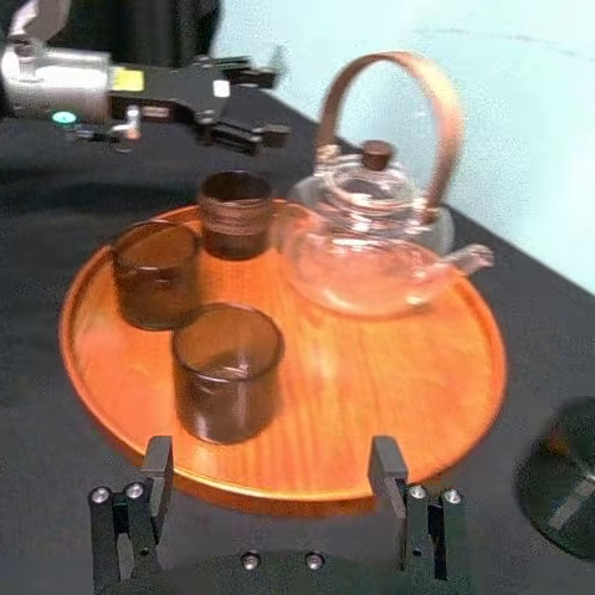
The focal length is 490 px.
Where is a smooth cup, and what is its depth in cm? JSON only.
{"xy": [229, 349], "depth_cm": 33.1}
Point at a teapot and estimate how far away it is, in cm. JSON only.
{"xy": [360, 240], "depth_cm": 36.0}
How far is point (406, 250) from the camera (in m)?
0.357
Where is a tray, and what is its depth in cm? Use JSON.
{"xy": [419, 378], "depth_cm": 34.5}
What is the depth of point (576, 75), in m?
0.422
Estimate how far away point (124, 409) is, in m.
0.310
